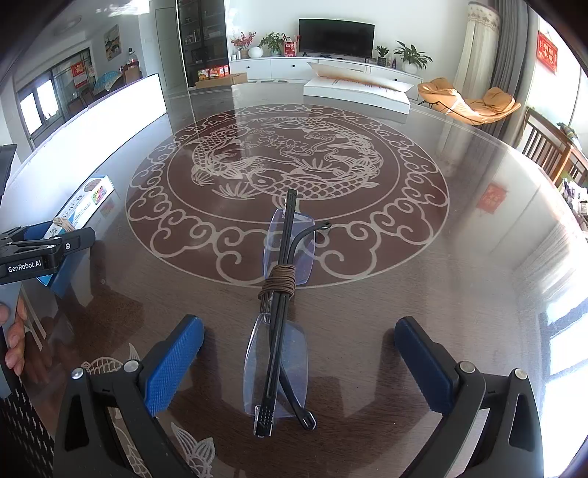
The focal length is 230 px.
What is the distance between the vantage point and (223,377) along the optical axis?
0.317 feet

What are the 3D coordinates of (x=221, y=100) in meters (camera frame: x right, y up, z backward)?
(-0.157, 0.312, -0.367)

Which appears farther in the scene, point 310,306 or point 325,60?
point 325,60

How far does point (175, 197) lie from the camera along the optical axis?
0.580 ft

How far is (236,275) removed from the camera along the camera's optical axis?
131 millimetres

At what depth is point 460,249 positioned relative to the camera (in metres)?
0.14

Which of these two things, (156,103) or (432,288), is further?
(156,103)

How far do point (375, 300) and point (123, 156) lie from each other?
37.9 cm

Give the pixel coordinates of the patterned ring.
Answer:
(287, 176)

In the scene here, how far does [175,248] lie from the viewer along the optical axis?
143mm

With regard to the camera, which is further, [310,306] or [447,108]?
[447,108]

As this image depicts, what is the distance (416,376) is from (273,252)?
106mm

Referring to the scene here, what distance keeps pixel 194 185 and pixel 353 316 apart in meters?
0.17

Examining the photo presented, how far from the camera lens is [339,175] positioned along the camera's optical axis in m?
0.19

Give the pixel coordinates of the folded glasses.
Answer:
[280,313]

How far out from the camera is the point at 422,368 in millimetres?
72

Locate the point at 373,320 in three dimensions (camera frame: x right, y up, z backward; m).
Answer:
(0.042, -0.037, -0.115)

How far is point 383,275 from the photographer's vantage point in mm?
131

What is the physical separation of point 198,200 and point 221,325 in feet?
0.36
